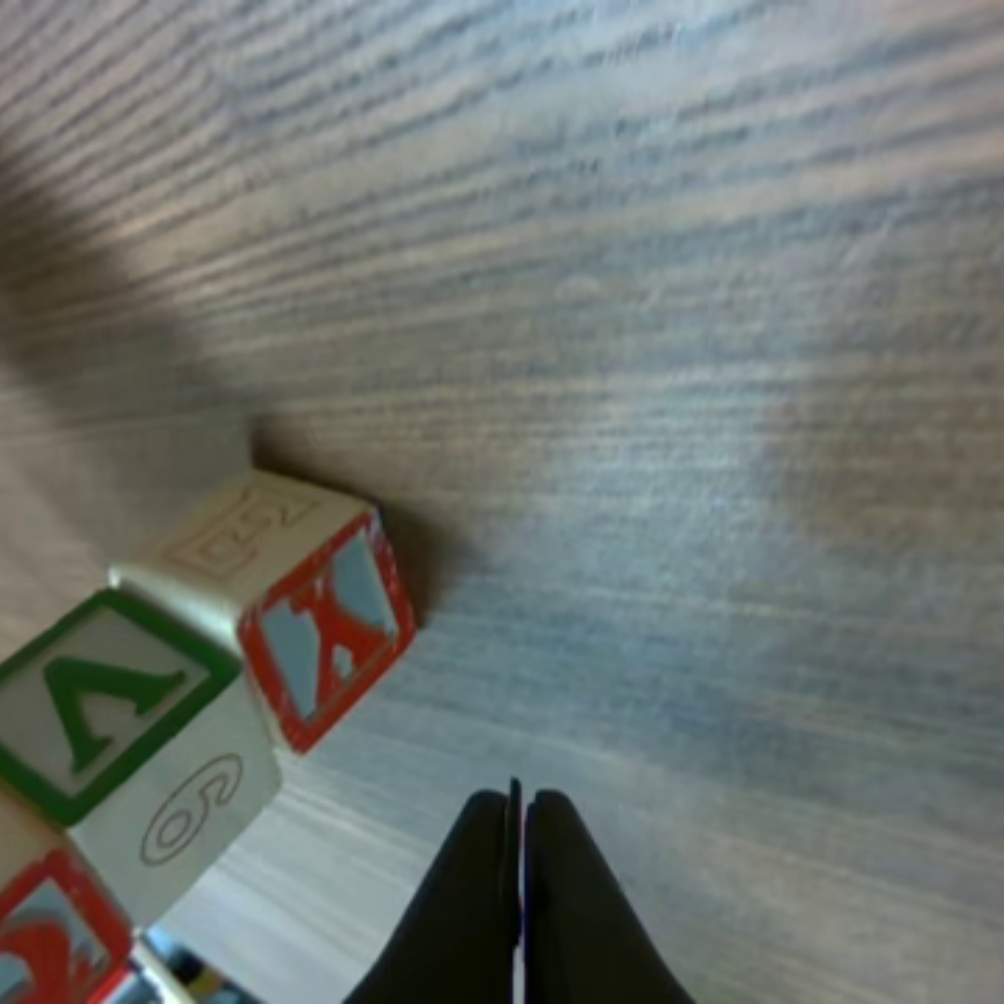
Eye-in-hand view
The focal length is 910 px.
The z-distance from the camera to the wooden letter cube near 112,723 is 12cm.
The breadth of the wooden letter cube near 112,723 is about 4cm.
